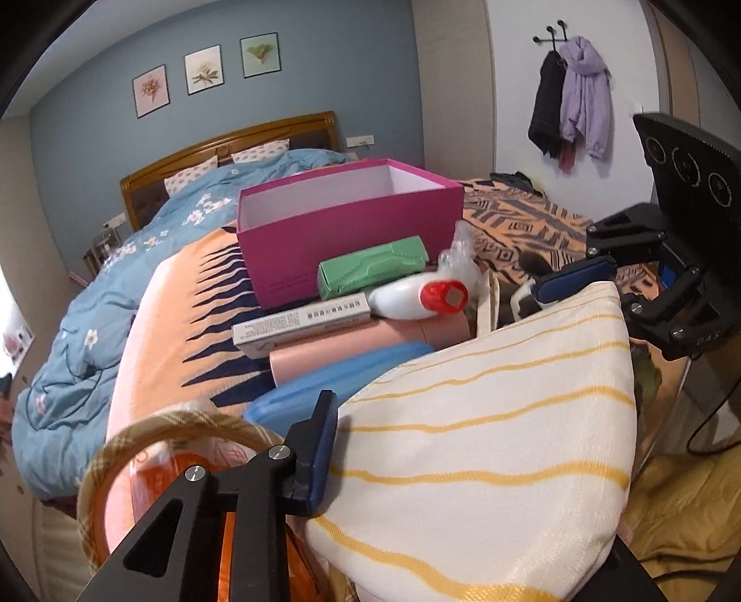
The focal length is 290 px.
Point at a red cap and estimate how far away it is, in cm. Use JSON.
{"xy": [441, 295], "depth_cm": 18.0}
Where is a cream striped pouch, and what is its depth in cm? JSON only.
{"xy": [480, 471], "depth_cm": 5.6}
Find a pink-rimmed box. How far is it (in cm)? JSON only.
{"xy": [302, 220], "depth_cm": 28.5}
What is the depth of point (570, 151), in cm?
108.4
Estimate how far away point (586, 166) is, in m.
1.056
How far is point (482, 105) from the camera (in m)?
1.489
